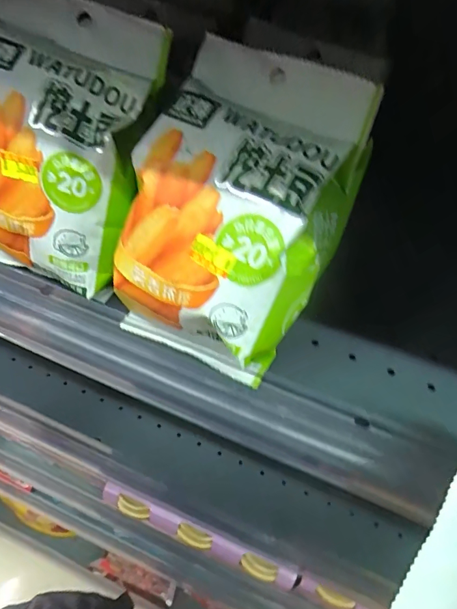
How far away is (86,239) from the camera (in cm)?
23.5

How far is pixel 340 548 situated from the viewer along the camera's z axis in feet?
1.372

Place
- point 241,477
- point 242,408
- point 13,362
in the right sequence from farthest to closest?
point 13,362 → point 241,477 → point 242,408

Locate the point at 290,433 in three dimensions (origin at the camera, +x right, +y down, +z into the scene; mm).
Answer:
(36, 76, 245)

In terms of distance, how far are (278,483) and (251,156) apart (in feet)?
1.202

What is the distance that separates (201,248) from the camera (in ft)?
0.623

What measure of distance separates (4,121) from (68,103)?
3.3cm

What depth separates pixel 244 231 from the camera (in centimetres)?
18.2

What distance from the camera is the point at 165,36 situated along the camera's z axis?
0.668ft

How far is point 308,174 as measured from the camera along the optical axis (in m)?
0.181

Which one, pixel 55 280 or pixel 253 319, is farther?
pixel 55 280

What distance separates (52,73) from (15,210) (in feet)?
0.239

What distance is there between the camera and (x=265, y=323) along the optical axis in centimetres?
19.8

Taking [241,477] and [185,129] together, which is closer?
[185,129]

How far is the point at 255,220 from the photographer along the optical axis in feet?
0.592

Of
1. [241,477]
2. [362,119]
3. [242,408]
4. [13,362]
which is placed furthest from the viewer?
[13,362]

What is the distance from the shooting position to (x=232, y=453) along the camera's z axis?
0.452 meters

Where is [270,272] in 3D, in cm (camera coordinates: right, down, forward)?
(1.9, -1.4, 18.3)

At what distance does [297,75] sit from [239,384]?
0.539 feet

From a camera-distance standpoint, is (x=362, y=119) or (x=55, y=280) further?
(x=55, y=280)

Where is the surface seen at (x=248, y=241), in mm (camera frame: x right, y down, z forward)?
(9, -28, 182)

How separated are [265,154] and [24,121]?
0.122m

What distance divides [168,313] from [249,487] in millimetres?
305
